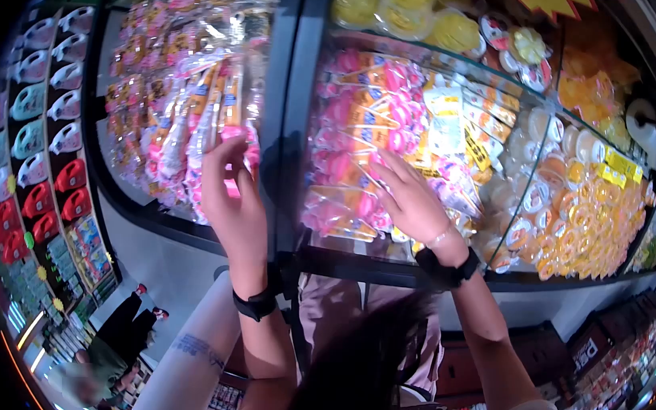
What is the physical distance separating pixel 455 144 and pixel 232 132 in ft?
1.25

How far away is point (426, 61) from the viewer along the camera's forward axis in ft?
1.28

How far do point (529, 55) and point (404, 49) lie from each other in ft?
0.72

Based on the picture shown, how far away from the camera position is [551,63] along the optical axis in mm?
223

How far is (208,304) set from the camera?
1.121ft

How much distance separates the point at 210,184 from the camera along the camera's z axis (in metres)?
0.21

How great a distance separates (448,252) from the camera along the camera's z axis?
289 mm

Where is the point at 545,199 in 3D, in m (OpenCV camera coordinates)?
(0.411, -0.006, 0.332)

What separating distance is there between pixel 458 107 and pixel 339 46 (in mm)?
243

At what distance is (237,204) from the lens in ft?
0.73

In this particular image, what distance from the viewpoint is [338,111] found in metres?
0.41

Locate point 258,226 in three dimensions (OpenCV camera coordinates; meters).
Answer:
(-0.069, 0.021, 0.238)

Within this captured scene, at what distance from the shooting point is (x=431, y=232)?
30.2cm

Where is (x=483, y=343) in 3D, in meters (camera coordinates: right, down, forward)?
(0.227, 0.211, 0.271)

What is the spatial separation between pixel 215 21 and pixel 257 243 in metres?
0.40

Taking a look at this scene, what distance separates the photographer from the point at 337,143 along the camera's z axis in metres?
0.45
